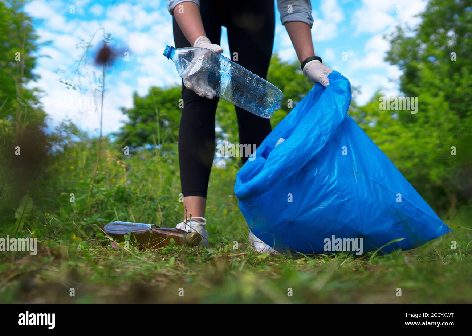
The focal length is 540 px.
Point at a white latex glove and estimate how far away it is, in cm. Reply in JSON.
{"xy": [198, 69], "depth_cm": 139.6}
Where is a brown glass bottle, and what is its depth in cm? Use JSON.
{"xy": [150, 234], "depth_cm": 144.6}
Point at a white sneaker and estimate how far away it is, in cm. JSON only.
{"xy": [195, 228], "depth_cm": 145.6}
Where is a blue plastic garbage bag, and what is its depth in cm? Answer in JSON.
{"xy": [329, 184], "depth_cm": 132.9}
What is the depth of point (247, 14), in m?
1.567
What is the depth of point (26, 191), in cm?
139.1
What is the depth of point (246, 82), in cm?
162.7
